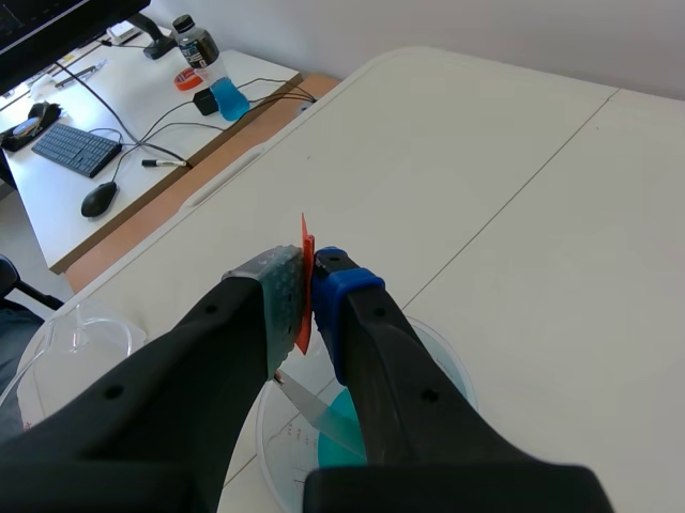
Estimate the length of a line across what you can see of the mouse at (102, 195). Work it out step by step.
Physical size ≈ 9.6 cm
Edges: (83, 215), (115, 184)
Size in pixels = √((115 − 83)² + (215 − 184)²) = 45 px
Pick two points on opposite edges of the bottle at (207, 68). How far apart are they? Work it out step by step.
Physical size ≈ 5.6 cm
Edges: (197, 74), (221, 61)
Size in pixels = √((221 − 197)² + (74 − 61)²) = 27 px
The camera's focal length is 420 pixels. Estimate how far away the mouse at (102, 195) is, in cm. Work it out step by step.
Depth = focal length × physical size ÷ size in pixels = 420 × 9.6 ÷ 45 = 89.6 cm
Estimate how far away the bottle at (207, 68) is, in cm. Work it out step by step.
Depth = focal length × physical size ÷ size in pixels = 420 × 5.6 ÷ 27 = 87.1 cm
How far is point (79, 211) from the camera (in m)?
0.930
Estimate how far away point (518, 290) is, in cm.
28.0
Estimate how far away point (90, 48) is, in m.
1.632
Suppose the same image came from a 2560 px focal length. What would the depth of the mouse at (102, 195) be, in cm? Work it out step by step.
Depth = focal length × physical size ÷ size in pixels = 2560 × 9.6 ÷ 45 = 546.1 cm
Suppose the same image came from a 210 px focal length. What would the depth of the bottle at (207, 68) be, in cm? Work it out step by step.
Depth = focal length × physical size ÷ size in pixels = 210 × 5.6 ÷ 27 = 43.6 cm
